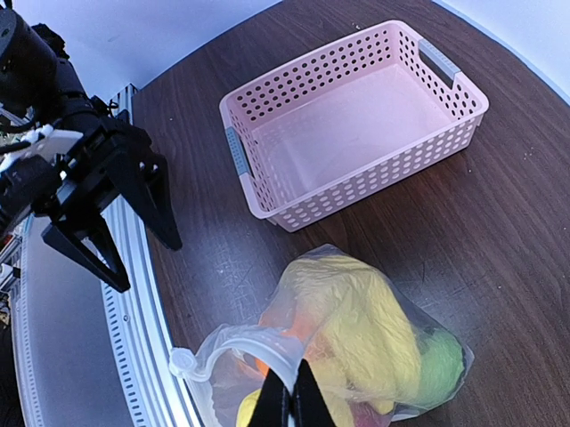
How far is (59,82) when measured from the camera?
0.177 meters

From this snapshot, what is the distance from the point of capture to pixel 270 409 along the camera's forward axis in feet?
0.211

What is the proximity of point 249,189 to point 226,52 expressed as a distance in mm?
435

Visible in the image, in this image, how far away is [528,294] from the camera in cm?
25.8

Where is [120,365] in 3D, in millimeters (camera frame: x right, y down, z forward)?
(-268, 244, 387)

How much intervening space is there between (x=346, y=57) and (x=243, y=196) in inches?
10.08

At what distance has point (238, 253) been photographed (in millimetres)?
397

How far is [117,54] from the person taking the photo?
61.2 cm

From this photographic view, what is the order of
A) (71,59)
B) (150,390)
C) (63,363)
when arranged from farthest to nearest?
(71,59)
(63,363)
(150,390)

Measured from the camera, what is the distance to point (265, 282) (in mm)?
368

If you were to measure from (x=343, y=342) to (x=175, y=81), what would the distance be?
2.116 feet

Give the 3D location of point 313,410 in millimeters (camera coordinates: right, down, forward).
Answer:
(6, 49, 63)

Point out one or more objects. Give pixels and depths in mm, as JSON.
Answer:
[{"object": "basket", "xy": [356, 190], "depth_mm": 338}]

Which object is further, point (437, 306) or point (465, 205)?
point (465, 205)

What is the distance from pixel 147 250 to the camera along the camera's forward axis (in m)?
0.451

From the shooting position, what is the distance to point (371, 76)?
0.436 metres

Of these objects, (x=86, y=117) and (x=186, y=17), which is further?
(x=186, y=17)

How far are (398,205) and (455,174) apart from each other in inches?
3.41
